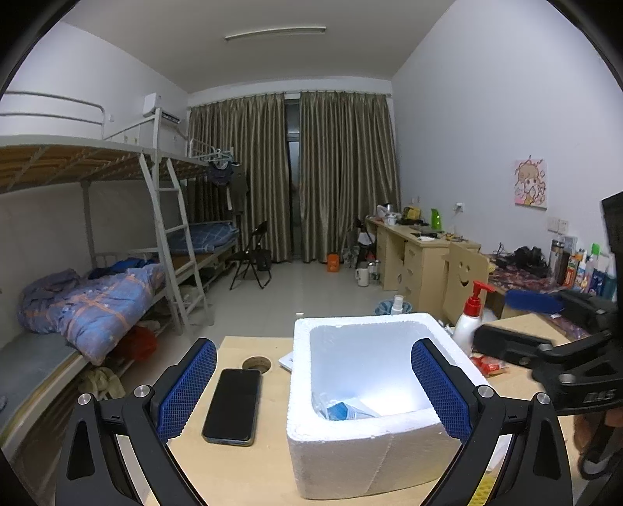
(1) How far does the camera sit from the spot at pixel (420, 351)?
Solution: approximately 10 centimetres
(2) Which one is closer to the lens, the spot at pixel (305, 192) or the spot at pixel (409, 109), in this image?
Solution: the spot at pixel (409, 109)
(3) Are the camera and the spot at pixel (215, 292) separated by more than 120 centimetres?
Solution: yes
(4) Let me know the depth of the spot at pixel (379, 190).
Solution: approximately 334 centimetres
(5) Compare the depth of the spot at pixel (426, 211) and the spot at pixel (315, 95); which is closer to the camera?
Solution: the spot at pixel (426, 211)
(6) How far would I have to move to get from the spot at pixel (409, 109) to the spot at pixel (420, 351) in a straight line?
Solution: approximately 345 centimetres
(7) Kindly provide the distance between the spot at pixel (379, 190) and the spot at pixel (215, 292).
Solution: approximately 266 centimetres
